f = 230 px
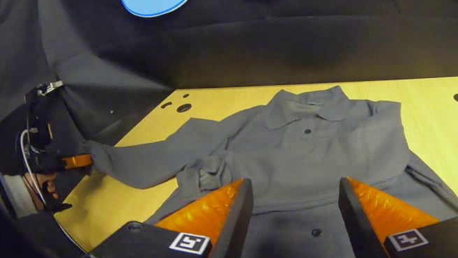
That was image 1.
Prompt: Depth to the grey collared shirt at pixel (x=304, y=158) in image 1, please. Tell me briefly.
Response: Depth: 389 mm.

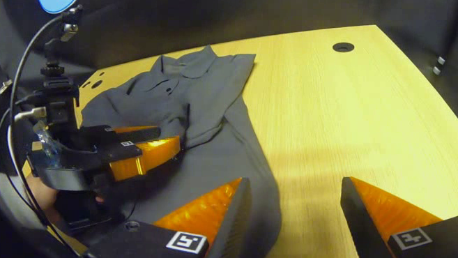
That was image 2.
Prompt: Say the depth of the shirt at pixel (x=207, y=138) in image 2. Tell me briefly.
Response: Its depth is about 359 mm.

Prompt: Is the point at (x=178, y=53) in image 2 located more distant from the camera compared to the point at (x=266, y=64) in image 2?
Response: yep

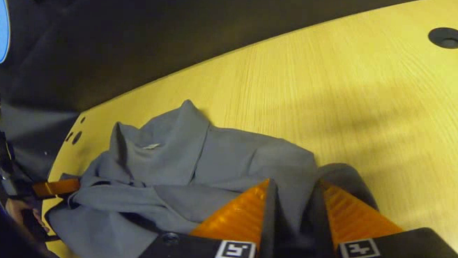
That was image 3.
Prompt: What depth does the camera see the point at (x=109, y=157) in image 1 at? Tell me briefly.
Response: The camera is 554 mm from the point at (x=109, y=157) in image 1.

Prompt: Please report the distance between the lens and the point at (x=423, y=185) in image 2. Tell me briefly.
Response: Roughly 176 mm.

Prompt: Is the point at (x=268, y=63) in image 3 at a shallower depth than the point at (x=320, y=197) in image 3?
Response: nope

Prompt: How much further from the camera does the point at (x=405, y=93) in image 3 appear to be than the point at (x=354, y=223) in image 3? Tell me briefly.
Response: I'd say 72 mm.

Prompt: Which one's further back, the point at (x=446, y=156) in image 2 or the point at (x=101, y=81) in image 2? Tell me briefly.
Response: The point at (x=101, y=81) in image 2 is further away.

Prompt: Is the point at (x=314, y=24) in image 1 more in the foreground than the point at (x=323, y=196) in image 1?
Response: nope

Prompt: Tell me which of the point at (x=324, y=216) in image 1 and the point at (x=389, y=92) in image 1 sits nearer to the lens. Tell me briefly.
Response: The point at (x=324, y=216) in image 1 is closer to the camera.

